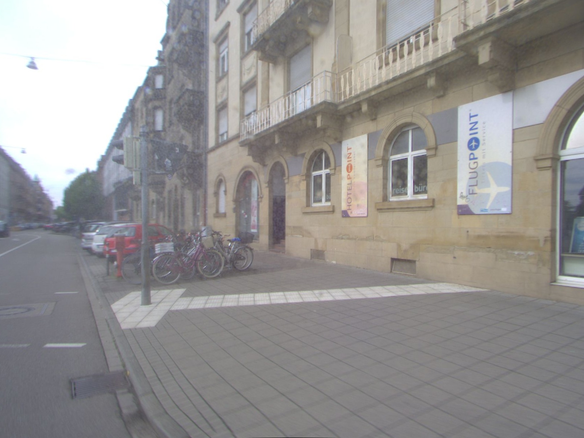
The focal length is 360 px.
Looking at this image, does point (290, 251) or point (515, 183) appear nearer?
point (515, 183)

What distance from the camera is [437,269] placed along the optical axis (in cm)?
803

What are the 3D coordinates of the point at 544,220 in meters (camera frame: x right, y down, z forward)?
(4.38, 0.02, 6.24)

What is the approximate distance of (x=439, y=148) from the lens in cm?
803

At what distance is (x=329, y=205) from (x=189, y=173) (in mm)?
13024

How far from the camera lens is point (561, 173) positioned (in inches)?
246

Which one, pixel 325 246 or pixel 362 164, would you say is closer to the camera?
pixel 362 164

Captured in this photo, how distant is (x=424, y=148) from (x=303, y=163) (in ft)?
16.0

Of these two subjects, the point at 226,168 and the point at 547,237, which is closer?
the point at 547,237

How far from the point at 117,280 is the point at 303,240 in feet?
19.8

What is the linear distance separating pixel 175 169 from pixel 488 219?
631cm

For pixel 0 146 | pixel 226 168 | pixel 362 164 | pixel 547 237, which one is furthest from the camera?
pixel 0 146

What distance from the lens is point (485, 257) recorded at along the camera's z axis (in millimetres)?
7100

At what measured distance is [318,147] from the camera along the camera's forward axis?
1201cm

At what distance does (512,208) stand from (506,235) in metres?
0.50

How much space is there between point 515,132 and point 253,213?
1205cm

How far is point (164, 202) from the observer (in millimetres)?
32228

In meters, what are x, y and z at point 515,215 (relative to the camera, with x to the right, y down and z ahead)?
(4.14, -0.07, 6.66)

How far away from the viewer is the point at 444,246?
7.90 metres

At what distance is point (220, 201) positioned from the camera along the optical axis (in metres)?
20.5

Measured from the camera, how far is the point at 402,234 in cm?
893

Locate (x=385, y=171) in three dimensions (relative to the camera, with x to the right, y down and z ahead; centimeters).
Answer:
(247, -122, 953)

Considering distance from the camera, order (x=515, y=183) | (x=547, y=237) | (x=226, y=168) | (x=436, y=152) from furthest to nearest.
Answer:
(x=226, y=168)
(x=436, y=152)
(x=515, y=183)
(x=547, y=237)
